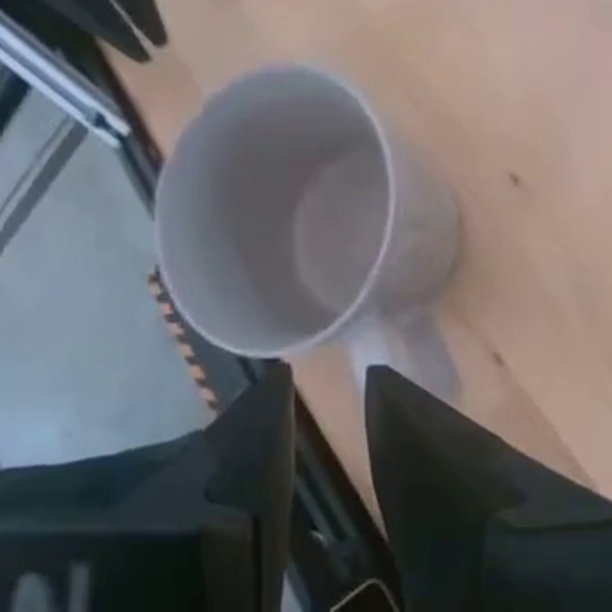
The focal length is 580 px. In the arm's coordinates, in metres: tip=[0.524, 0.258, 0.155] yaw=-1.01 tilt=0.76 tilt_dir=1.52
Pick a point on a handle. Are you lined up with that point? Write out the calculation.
Handle: at (398, 345)
Going straight down, the gripper lands at: (556, 350)
Offset right in the picture ≈ -0.069 m
Offset up in the picture ≈ 0.001 m
Picture right, in the arm's axes = (cos(yaw), sin(yaw)) = (cos(-1.01), sin(-1.01)) = (0.532, -0.847)
Picture up, in the arm's axes = (-sin(yaw), cos(yaw)) = (0.847, 0.532)
Move = offset right · picture right + offset up · picture up = -0.069 · (0.532, -0.847) + 0.001 · (0.847, 0.532) = (-0.036, 0.059) m
Target = tip + move = (0.524, 0.258) + (-0.036, 0.059) = (0.488, 0.317) m
Length of the move = √((-0.036)² + 0.059²) = 0.069 m
Lined up (within 0.02 m)? 0.069 ≥ 0.02, so no
